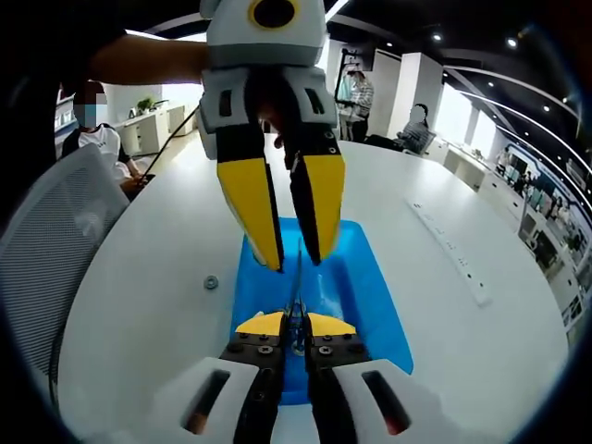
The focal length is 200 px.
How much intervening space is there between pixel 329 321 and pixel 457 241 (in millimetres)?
361

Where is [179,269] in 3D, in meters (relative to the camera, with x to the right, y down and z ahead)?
(-0.137, 0.051, 0.193)

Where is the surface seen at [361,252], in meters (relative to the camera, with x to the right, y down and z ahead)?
(0.065, 0.027, 0.193)

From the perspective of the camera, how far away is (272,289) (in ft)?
0.63

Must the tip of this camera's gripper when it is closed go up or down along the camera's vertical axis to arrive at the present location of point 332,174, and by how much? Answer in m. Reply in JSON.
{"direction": "up", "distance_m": 0.085}

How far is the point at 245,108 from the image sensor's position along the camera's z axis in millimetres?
85

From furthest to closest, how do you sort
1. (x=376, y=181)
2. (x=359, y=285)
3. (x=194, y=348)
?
(x=376, y=181) > (x=359, y=285) > (x=194, y=348)

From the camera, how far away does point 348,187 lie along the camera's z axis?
1.303ft

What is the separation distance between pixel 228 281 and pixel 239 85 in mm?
180

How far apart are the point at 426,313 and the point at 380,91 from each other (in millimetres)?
4559

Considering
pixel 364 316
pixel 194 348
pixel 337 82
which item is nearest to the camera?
pixel 194 348

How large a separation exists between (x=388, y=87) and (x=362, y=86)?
2.61 metres

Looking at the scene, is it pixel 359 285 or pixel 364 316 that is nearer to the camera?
pixel 364 316

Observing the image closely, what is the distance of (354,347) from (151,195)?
1.324 feet

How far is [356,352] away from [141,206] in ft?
1.24

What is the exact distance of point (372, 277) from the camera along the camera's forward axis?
166mm

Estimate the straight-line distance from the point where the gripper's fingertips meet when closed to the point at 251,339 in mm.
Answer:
55

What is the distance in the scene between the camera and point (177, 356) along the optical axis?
0.388 ft

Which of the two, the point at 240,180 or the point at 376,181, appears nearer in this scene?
the point at 240,180

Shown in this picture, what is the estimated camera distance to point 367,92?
1.60 meters

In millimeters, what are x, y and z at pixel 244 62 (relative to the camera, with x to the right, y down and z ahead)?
(-34, -104, 89)

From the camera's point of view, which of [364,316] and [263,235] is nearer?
[263,235]

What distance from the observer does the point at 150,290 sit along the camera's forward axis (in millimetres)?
162

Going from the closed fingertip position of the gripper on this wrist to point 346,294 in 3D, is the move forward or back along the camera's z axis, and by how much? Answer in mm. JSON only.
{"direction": "forward", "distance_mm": 68}

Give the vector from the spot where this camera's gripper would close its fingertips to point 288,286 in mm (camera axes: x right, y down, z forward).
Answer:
(-14, 1, 71)

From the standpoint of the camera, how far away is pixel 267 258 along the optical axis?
0.257 feet

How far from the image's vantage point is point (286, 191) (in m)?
0.35
